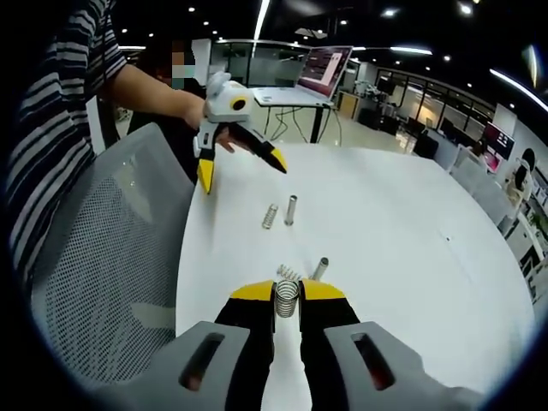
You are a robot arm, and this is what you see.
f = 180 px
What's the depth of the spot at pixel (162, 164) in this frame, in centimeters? 28.0
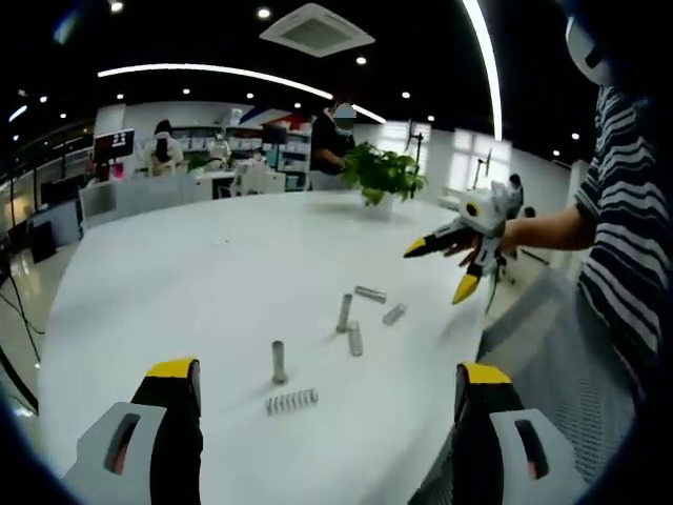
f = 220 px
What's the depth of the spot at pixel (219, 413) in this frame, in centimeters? 15.5
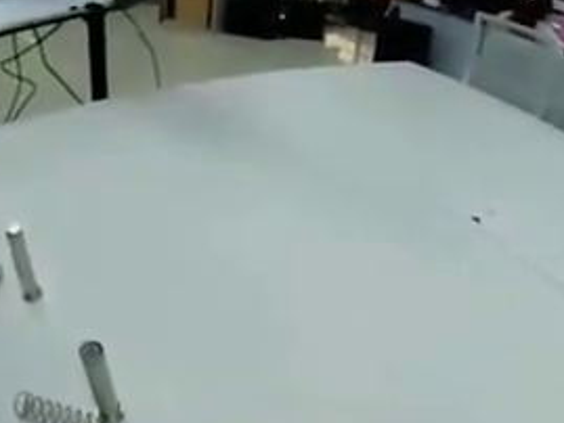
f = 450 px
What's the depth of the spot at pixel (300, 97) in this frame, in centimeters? 71.1
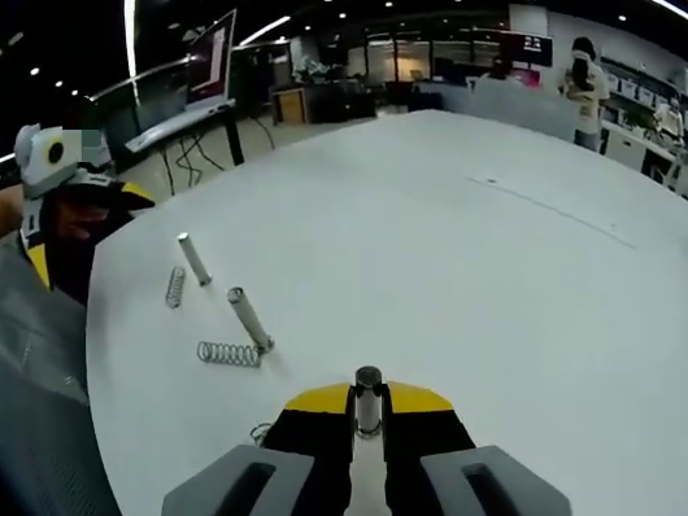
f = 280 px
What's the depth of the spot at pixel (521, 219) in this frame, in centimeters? 29.0
